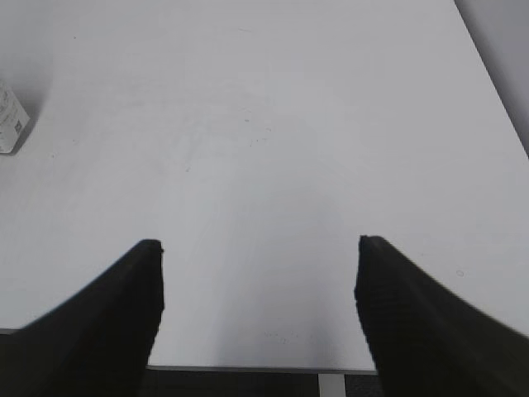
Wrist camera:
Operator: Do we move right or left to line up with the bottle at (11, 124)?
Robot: left
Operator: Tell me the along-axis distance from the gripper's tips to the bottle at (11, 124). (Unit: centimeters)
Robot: 31.2 centimeters
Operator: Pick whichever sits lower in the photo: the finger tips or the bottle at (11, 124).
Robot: the finger tips
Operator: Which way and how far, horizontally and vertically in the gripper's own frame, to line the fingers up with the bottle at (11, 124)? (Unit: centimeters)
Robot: left: 25.0 centimeters; down: 4.4 centimeters
